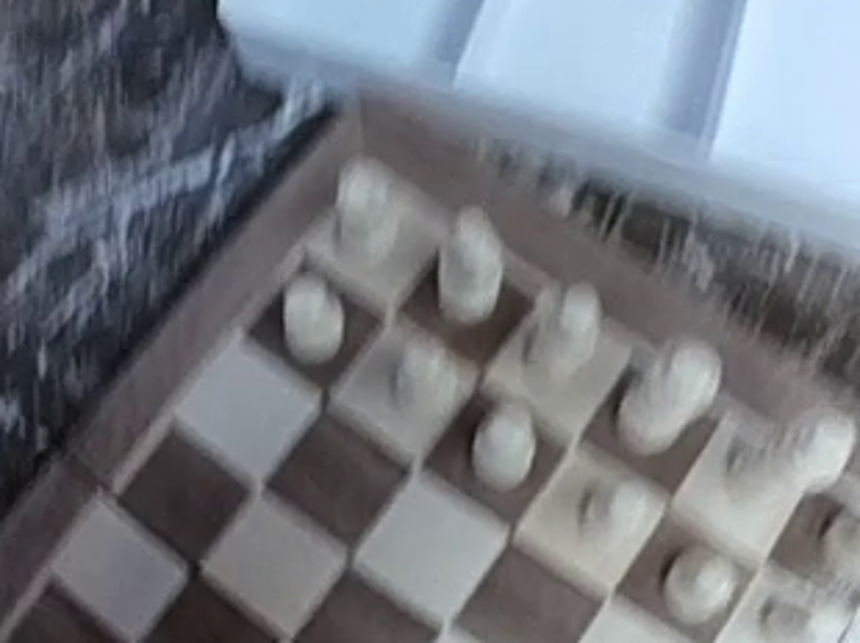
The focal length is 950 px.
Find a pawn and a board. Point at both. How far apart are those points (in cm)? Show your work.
Pawn: at (503, 450), depth ≈ 24.3 cm
Board: at (256, 533), depth ≈ 23.5 cm
Offset in the image plane ≈ 6.9 cm
Depth offset = 24.3 − 23.5 = 0.8 cm
Distance = √(offset in the image plane² + depth offset²) = √(6.9² + 0.8²) = 6.9 cm
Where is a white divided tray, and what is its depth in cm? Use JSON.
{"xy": [822, 81], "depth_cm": 32.6}
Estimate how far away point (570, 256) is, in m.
0.271
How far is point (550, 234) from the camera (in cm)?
27.4
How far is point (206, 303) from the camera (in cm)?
25.8
